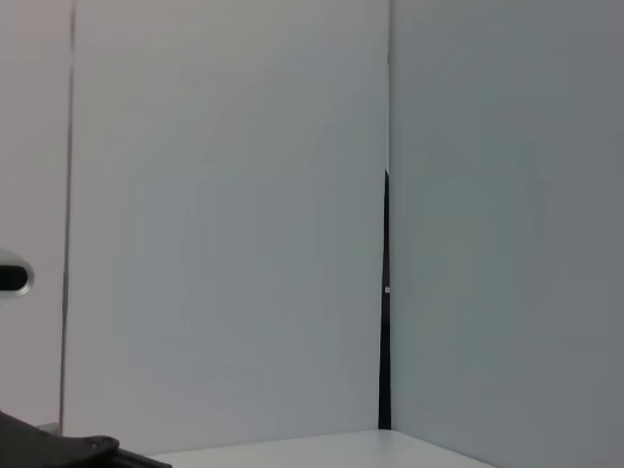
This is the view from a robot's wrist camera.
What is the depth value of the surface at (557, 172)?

about 73.8 centimetres

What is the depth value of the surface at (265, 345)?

about 93.0 centimetres

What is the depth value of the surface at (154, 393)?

about 86.4 centimetres

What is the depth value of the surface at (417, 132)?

about 96.2 centimetres

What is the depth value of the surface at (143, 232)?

about 86.2 centimetres

